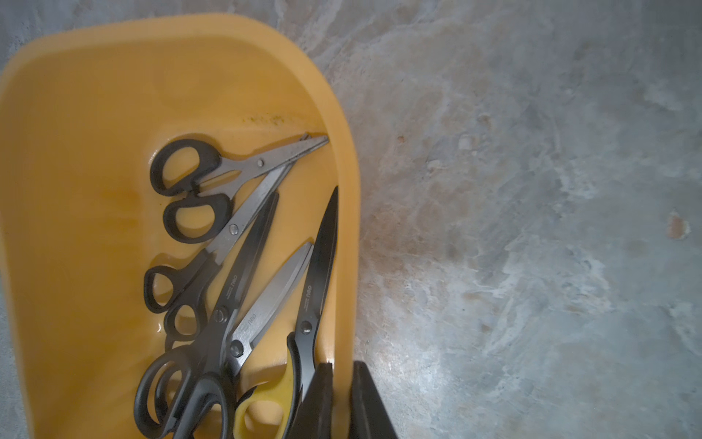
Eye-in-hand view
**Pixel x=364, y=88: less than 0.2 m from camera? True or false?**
True

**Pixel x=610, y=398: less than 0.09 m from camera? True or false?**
False

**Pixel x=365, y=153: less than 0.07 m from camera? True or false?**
False

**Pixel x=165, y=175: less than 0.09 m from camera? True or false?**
False

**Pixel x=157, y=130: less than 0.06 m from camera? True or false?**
False

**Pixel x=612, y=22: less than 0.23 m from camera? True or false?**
True

